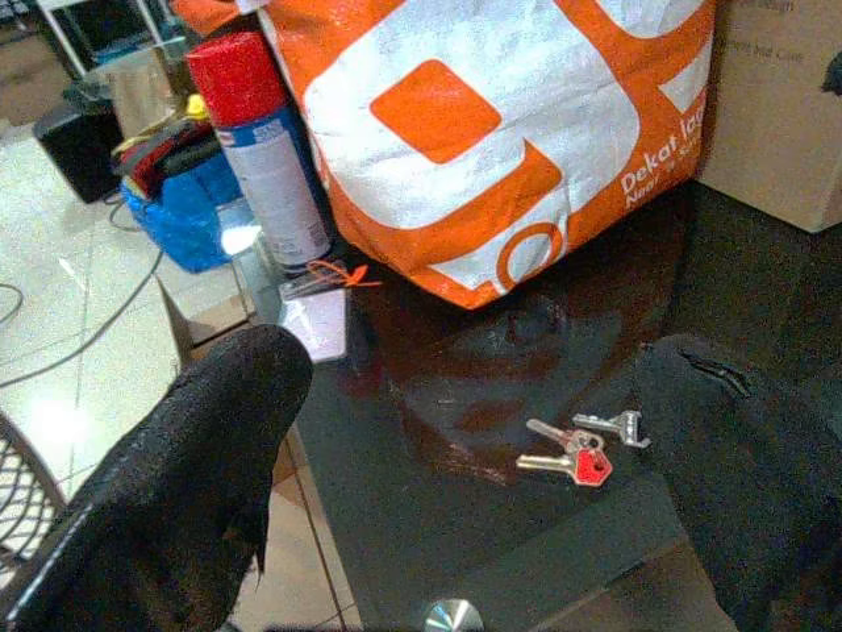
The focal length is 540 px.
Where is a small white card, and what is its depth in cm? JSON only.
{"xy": [313, 319], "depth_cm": 43.2}
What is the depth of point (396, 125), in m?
0.316
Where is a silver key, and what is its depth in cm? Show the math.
Location: (574, 440)
Opposite edges: (536, 432), (602, 448)
Span in pixels = sqrt((602 - 536)**2 + (448 - 432)**2) = 68 px
Real span ~ 3.8 cm
Depth = focal length * real span / span in pixels = 540 * 3.8 / 68 = 30.2 cm
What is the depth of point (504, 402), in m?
0.341
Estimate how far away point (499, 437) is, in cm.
32.3
